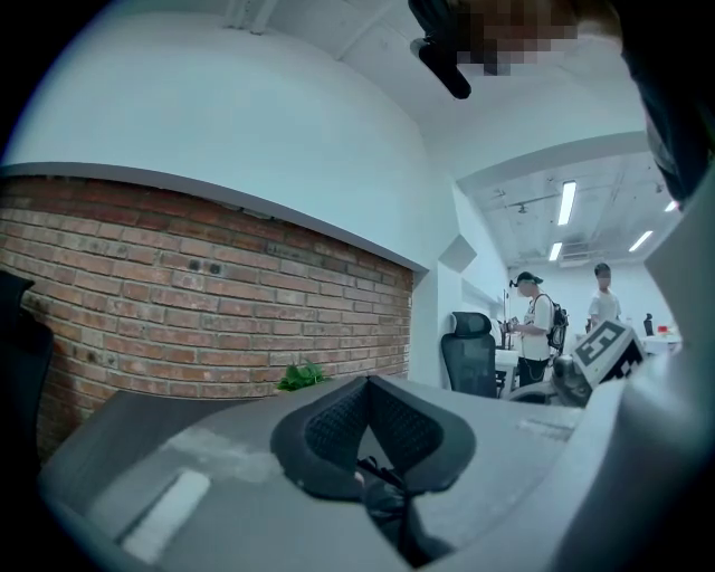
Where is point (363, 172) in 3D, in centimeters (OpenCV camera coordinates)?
(0.9, -55.6, 70.8)

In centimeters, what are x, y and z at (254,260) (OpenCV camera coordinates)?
(-38.0, -9.9, 53.0)

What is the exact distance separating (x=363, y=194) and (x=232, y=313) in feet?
2.303

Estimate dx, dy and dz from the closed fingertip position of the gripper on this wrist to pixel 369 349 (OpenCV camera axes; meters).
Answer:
(0.030, 0.254, 0.711)

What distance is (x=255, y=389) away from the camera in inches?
18.99

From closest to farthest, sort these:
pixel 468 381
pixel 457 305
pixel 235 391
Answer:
pixel 235 391, pixel 468 381, pixel 457 305

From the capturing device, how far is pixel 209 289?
431mm

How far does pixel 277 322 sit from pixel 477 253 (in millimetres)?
1349

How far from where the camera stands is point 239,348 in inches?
18.65

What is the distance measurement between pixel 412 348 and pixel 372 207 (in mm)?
846

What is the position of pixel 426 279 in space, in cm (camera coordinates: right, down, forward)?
(40.7, -5.6, 102.1)

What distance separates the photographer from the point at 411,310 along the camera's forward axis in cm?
106.5

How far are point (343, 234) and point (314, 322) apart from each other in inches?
14.77

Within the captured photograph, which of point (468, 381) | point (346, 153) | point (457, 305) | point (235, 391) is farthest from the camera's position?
point (457, 305)

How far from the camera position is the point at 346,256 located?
78.5 centimetres

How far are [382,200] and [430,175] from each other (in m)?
0.693

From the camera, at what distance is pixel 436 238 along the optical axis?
99.5 cm

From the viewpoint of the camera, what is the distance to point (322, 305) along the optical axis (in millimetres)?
687

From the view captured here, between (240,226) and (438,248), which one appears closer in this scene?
(240,226)

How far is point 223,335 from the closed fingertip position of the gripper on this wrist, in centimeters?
57.7

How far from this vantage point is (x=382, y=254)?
32.48 inches

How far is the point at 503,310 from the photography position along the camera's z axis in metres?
3.071

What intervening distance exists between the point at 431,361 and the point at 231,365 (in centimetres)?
97.0

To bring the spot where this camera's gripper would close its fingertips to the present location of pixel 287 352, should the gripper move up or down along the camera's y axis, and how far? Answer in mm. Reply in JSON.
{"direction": "down", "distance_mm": 186}

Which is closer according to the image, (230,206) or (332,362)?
(230,206)

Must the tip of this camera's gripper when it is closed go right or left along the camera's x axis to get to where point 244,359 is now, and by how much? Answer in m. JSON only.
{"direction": "left", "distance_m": 0.408}

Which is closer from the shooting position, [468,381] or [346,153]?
[346,153]
